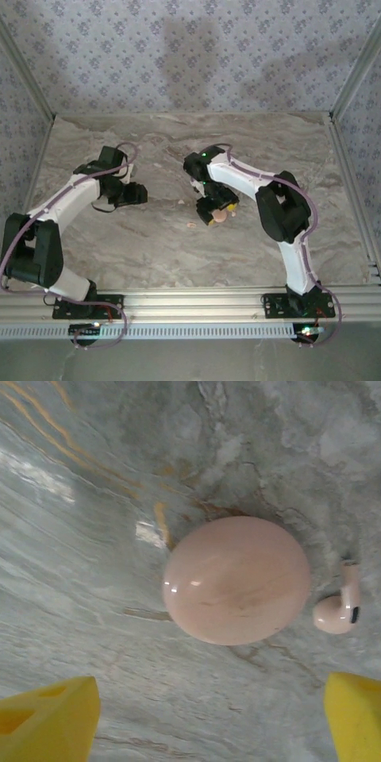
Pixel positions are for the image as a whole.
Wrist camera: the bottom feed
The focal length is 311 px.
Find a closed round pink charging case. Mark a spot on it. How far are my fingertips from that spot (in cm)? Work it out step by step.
Where the fingertips would meet: at (211, 689), depth ≈ 9.3 cm
Closed round pink charging case: at (236, 580), depth ≈ 9.3 cm
Ahead = object depth − fingertip depth = 9.3 − 9.3 = 0.0 cm
Right of the fingertips ≈ 0.8 cm
Down from the fingertips ≈ -3.3 cm
Total distance = √(ahead² + right² + down²) = √(0.0² + 0.8² + (-3.3)²) = 3.4 cm
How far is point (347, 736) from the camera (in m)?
0.080
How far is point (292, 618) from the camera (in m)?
0.109
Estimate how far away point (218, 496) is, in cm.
9.8
